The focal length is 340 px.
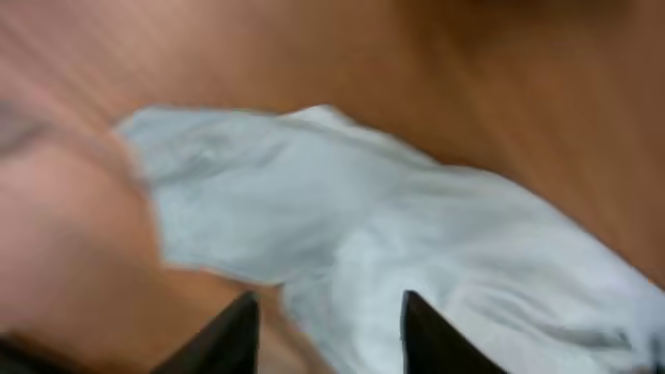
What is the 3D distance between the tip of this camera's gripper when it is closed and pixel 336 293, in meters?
0.20

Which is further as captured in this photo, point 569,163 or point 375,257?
point 569,163

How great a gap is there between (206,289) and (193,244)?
37mm

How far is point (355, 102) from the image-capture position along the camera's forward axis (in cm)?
25.2

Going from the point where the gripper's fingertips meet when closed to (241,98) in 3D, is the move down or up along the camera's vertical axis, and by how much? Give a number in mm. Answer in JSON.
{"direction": "up", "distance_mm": 95}

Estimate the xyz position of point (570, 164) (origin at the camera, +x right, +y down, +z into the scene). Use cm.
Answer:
(23.2, -2.3, 32.7)

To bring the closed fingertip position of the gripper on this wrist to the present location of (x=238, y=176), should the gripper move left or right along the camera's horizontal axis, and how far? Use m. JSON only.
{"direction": "left", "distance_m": 0.067}

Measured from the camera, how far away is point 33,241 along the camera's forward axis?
0.694ft

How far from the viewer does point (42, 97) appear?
197 mm

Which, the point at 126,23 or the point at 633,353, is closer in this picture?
the point at 126,23

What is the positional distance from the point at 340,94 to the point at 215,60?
0.09m

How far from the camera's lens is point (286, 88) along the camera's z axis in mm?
235

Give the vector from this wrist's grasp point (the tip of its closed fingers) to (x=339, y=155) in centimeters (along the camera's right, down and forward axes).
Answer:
(0.5, -5.9, 16.1)

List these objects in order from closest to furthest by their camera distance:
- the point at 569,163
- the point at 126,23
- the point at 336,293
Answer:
the point at 126,23, the point at 336,293, the point at 569,163

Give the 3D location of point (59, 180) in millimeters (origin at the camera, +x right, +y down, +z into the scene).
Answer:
(-171, -5, 208)

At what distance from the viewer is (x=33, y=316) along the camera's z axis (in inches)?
8.73

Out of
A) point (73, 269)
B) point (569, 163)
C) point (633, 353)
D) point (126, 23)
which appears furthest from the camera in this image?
point (633, 353)

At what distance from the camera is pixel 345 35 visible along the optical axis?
0.779 ft

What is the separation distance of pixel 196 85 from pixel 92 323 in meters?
0.18

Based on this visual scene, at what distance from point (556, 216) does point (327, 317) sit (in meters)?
0.25

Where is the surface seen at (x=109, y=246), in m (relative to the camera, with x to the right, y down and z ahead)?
(-0.151, 0.039, 0.225)

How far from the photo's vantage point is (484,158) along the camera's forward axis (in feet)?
0.97

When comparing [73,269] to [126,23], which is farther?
[73,269]

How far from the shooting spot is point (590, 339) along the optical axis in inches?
15.61

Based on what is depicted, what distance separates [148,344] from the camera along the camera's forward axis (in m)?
0.25

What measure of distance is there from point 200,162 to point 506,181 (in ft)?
0.86

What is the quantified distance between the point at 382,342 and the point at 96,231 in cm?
24.8
